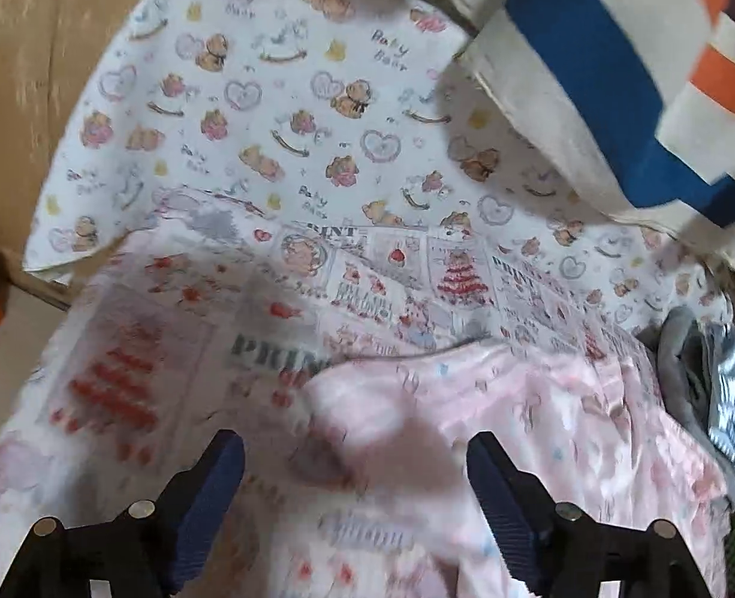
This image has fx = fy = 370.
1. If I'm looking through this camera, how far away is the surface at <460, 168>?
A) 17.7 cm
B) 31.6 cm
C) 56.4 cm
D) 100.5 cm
B
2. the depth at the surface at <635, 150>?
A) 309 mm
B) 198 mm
B
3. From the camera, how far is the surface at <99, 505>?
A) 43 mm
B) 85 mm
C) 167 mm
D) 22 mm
B
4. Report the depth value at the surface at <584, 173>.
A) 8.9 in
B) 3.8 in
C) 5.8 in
A
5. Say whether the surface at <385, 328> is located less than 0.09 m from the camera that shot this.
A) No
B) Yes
A
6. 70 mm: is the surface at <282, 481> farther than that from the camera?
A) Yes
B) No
A
